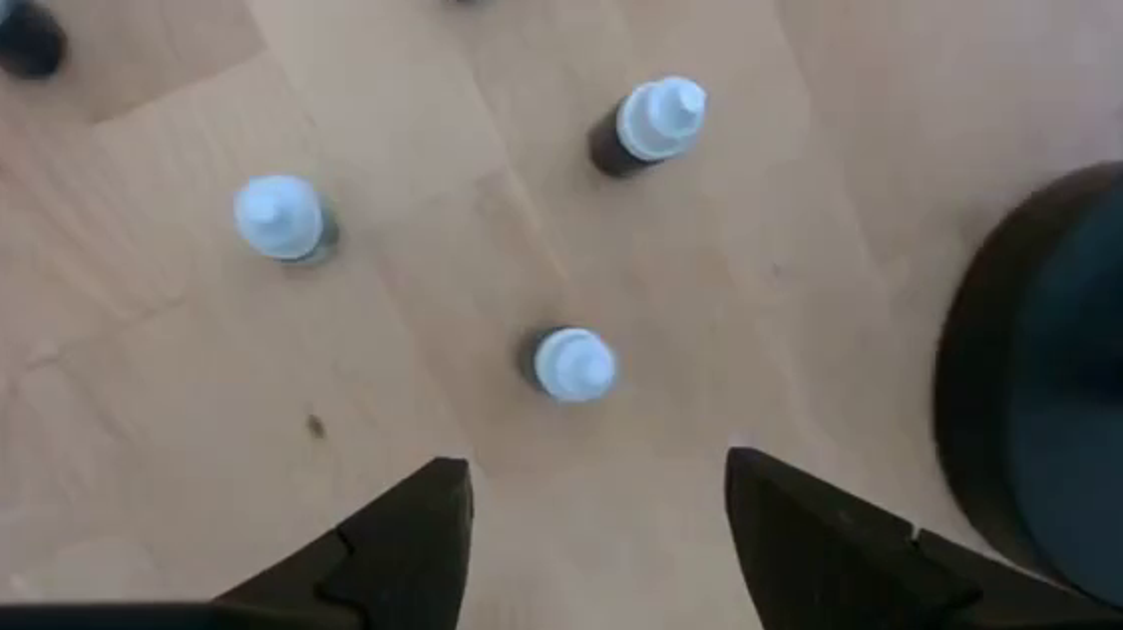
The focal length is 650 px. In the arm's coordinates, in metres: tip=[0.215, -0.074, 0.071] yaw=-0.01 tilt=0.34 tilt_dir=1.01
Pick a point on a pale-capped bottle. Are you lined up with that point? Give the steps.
Pale-capped bottle: at (577, 367)
Where the gripper would land: (533, 410)
Offset right in the picture ≈ 0.005 m
Offset up in the picture ≈ 0.014 m
Picture right, in the arm's axes = (cos(yaw), sin(yaw)) = (cos(-0.01), sin(-0.01)) = (1.000, -0.010)
Picture up, in the arm's axes = (-sin(yaw), cos(yaw)) = (0.010, 1.000)
Move = offset right · picture right + offset up · picture up = 0.005 · (1.000, -0.010) + 0.014 · (0.010, 1.000) = (0.005, 0.014) m
Target = tip + move = (0.215, -0.074) + (0.005, 0.014) = (0.220, -0.060) m
Distance to move = √(0.005² + 0.014²) = 0.015 m
Lined up (within 0.02 m)? 0.015 < 0.02, so yes
